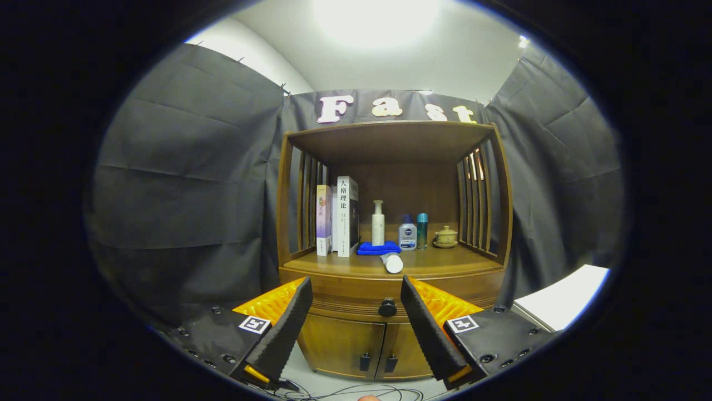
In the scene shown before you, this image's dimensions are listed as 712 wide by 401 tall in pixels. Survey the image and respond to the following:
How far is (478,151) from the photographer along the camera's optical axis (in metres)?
0.446

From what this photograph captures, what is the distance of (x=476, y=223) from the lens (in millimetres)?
494

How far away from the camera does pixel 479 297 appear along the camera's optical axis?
0.296 m

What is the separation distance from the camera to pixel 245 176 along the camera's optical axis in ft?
2.820

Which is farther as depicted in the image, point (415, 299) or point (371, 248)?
point (371, 248)

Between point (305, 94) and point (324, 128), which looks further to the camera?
point (305, 94)

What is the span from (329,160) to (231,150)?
62.5 cm

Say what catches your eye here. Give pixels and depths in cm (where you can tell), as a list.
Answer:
- countertop (445, 259): 43.7 cm
- pump bottle (378, 223): 60.7 cm
- lidded cup (446, 235): 56.7 cm
- folded blue cloth (378, 248): 53.9 cm
- wooden cabinet (334, 340): 34.9 cm
- ceiling (375, 22)

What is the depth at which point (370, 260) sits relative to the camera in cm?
47.4

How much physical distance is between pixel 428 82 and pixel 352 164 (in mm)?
1599

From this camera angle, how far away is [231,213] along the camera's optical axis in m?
0.760

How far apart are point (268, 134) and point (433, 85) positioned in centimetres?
164.3

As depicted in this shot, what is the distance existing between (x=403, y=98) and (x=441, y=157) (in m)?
0.942

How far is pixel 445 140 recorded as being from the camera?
0.449 meters

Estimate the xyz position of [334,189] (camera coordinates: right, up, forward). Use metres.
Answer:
(-0.080, 0.067, 0.579)

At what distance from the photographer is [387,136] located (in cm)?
45.7

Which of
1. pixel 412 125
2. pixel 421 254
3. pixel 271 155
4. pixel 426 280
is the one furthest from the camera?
pixel 271 155

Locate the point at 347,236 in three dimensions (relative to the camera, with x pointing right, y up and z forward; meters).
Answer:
(-0.035, -0.095, 0.522)
